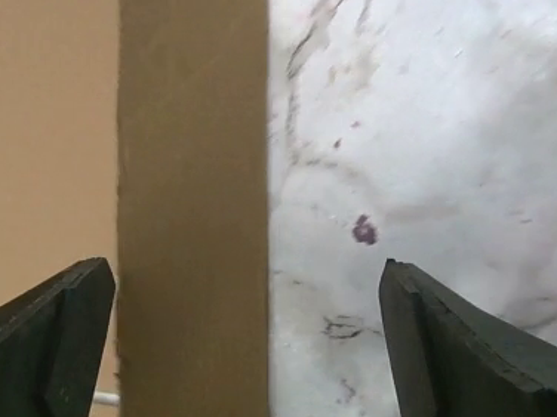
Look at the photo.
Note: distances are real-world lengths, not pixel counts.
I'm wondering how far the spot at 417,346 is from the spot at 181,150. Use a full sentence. The distance of the spot at 181,150 from the spot at 417,346 is about 12.8 cm.
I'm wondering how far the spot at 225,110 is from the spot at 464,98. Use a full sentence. The distance of the spot at 464,98 from the spot at 225,110 is about 8.2 cm.
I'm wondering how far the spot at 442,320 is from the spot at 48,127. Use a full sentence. The distance of the spot at 48,127 from the spot at 442,320 is about 19.5 cm.
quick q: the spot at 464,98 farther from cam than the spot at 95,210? no
